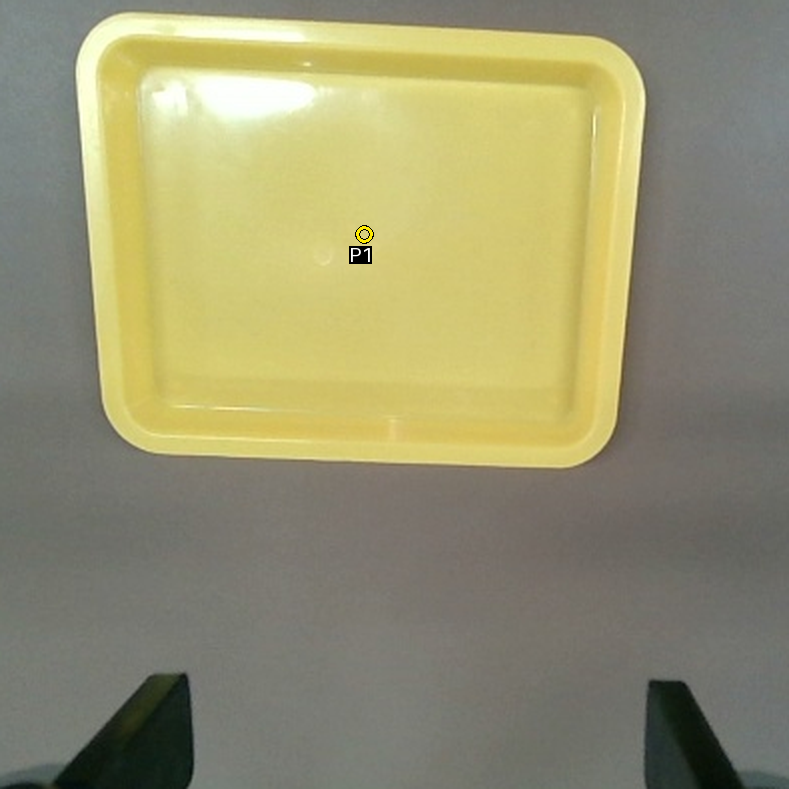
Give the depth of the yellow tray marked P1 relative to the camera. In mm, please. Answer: approximately 501 millimetres
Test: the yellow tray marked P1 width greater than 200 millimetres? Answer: yes
